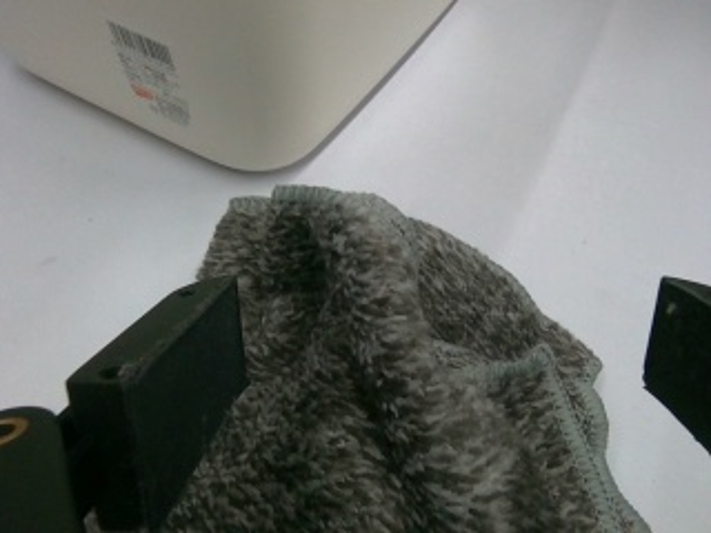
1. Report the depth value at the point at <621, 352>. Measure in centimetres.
Approx. 17.8 centimetres
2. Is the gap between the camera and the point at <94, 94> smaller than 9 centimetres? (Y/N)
N
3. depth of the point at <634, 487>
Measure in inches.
Approx. 6.0 inches
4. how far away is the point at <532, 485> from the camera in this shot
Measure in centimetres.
Approx. 10.4 centimetres
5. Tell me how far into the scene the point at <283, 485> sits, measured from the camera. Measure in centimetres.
Approx. 10.5 centimetres
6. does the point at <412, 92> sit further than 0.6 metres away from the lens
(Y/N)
N
